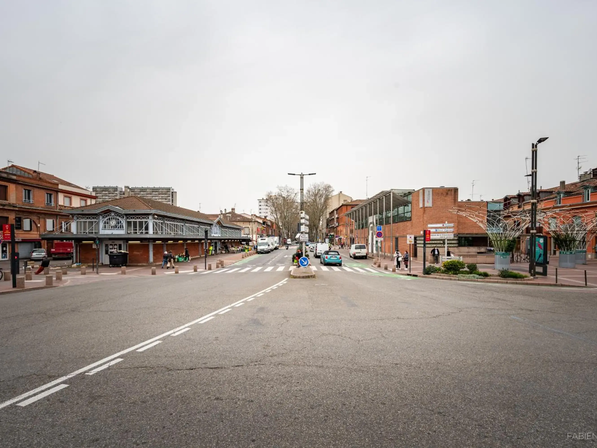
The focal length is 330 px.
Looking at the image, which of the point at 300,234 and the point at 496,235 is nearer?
the point at 300,234

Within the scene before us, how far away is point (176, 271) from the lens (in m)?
24.1

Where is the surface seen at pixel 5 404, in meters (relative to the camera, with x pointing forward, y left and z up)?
(3.75, 3.38, -2.08)

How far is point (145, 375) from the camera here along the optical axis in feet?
15.0

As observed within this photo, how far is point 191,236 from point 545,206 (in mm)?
44178

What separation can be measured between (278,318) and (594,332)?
22.5ft

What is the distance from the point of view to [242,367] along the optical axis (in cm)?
484

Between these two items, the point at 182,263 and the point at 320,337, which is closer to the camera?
the point at 320,337

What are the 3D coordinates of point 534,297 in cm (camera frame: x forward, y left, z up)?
(1172, -846, -265)

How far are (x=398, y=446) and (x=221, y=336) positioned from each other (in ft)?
14.2

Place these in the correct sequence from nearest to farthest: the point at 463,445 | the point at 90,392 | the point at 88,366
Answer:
1. the point at 463,445
2. the point at 90,392
3. the point at 88,366

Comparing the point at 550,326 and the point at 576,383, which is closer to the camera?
the point at 576,383

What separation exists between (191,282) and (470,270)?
51.7ft

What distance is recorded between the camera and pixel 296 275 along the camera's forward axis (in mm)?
18592

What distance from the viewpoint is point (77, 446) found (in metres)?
2.96

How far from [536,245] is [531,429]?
29.2m

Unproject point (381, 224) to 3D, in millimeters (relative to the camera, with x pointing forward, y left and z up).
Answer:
(46460, -11739, -136)

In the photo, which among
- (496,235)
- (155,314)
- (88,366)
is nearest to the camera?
(88,366)

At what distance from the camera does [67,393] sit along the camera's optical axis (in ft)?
13.2

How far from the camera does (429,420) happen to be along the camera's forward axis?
11.1ft

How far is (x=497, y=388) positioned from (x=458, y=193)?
3052 centimetres

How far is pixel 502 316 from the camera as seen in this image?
851 centimetres

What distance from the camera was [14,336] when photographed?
6.66 metres
